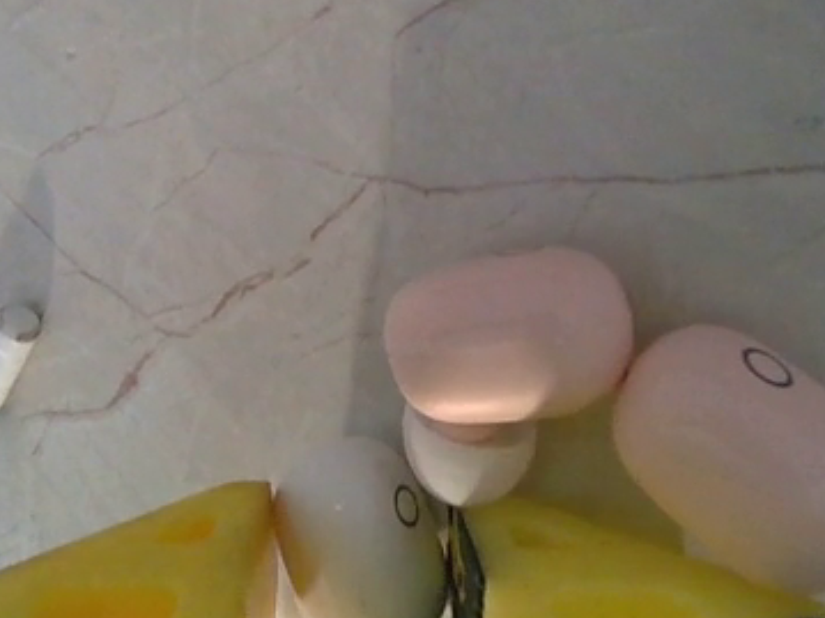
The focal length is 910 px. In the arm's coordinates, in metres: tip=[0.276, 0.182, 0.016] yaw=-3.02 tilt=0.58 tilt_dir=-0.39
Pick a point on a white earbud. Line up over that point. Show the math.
White earbud: pixel (361, 545)
Where the gripper would land: (364, 532)
Offset right in the picture ≈ 0.004 m
Offset up in the picture ≈ 0.003 m
Picture right, in the arm's axes = (cos(yaw), sin(yaw)) = (cos(-3.02), sin(-3.02)) = (-0.993, -0.121)
Picture up, in the arm's axes = (-sin(yaw), cos(yaw)) = (0.121, -0.993)
Move = offset right × picture right + offset up × picture up = 0.004 × (-0.993, -0.121) + 0.003 × (0.121, -0.993) = (-0.004, -0.003) m
Target = tip + move = (0.276, 0.182) + (-0.004, -0.003) = (0.272, 0.179) m
Length of the move = √((-0.004)² + (-0.003)²) = 0.005 m
Lined up before the move (within 0.02 m)? 0.005 < 0.02, so yes
